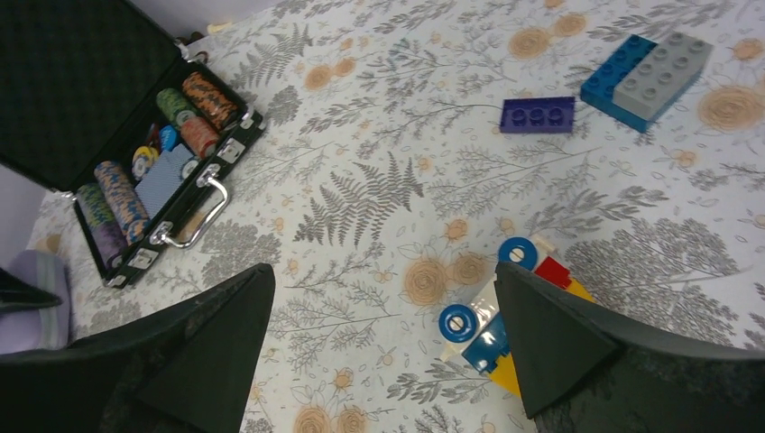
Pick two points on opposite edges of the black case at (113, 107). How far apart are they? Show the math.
Physical size: about 29.8 cm
Edges: (38, 183), (177, 43)
Size in the image = sqrt((177 - 38)^2 + (183 - 43)^2) = 197 px
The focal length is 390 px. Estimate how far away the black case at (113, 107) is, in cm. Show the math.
Distance from the camera = focal length * physical size / size in the image = 390 * 29.8 / 197 = 59.0 cm
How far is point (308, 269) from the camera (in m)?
0.417
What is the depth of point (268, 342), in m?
0.407
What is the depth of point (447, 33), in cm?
44.6
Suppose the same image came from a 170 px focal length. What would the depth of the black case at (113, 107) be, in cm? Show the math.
Distance from the camera = focal length * physical size / size in the image = 170 * 29.8 / 197 = 25.7 cm
